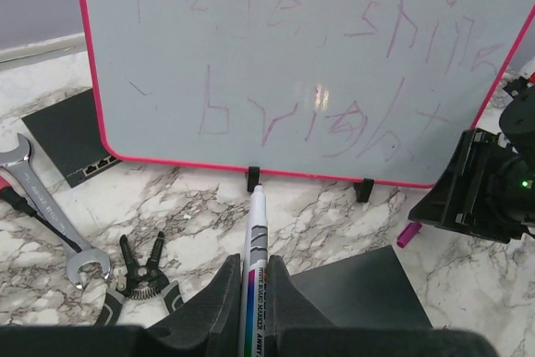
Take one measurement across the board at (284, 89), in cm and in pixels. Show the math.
True size ≈ 41.8 cm
Edges: (94, 89), (492, 89)
Size in the image = 492 - 94 = 398 px
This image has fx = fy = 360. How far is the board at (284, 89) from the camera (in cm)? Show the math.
Distance = focal length * true size / size in the image = 360 * 41.8 / 398 = 37.8 cm
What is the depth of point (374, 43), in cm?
35.2
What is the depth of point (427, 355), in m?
0.034
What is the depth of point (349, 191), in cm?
47.0
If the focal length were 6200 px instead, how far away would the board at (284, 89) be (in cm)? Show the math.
Distance = focal length * true size / size in the image = 6200 * 41.8 / 398 = 651.2 cm
